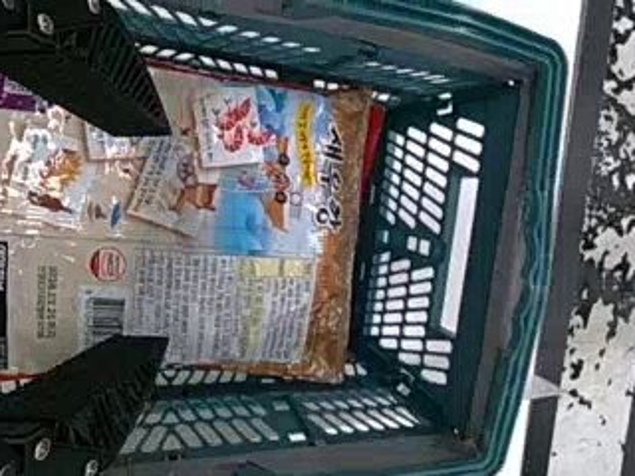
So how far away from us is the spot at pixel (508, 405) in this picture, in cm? 20.1
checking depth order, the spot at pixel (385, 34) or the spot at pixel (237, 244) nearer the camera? spot at pixel (385, 34)
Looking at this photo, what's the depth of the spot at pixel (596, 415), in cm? 161.8
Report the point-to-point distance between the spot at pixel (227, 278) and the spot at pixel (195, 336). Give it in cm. 3.4
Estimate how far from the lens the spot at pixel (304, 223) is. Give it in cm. 23.6
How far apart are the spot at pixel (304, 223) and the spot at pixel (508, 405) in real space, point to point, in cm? 13.5
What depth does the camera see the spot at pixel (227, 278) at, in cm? 22.4
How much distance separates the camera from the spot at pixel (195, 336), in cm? 22.3
